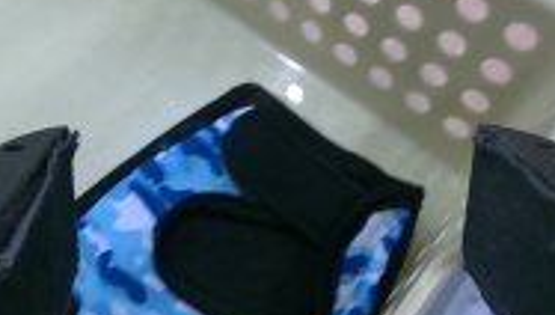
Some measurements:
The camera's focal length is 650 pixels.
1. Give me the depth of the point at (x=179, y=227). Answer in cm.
19 cm.
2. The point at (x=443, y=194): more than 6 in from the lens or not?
Yes.
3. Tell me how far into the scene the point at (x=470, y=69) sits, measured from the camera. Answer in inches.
8 in.
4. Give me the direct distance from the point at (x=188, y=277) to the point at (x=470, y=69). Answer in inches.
4 in.
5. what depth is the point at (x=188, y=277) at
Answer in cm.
19 cm.
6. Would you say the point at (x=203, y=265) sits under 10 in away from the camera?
Yes.
